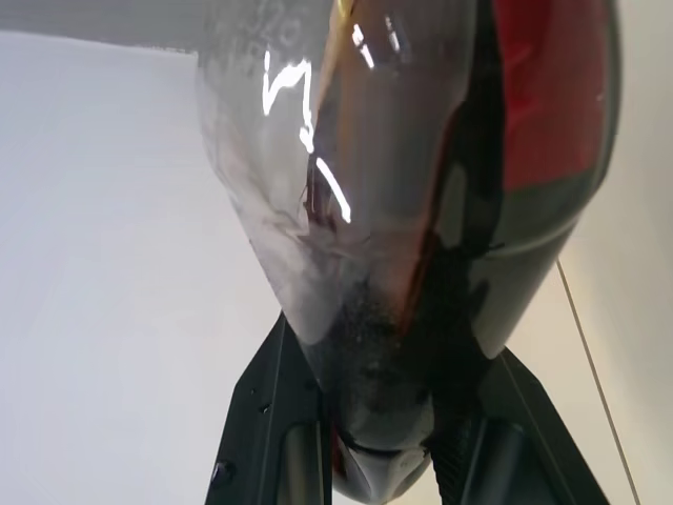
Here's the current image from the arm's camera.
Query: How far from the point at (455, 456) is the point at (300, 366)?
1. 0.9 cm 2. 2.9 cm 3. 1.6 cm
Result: 2
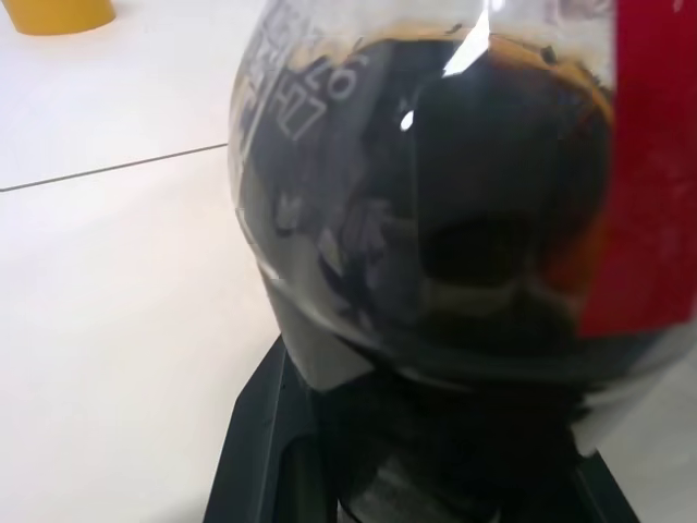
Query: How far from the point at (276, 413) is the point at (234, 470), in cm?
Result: 1.0 cm
